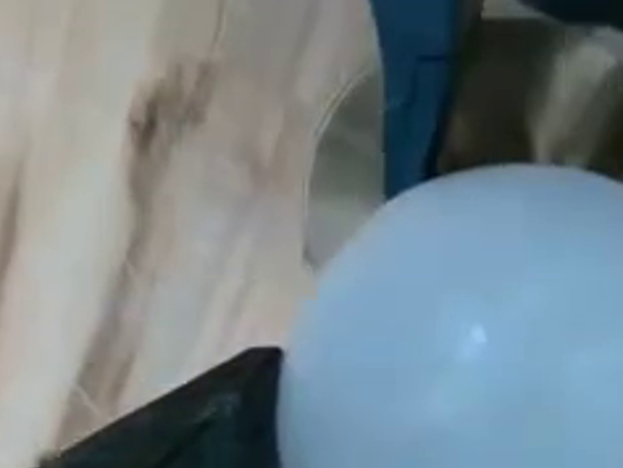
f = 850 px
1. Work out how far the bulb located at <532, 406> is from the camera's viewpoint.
9.3 cm
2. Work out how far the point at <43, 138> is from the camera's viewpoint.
23.9 cm
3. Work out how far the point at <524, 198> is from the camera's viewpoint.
10.4 cm
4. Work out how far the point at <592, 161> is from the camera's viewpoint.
21.7 cm
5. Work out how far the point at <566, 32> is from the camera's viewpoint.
21.1 cm
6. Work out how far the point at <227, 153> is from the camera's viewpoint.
23.3 cm
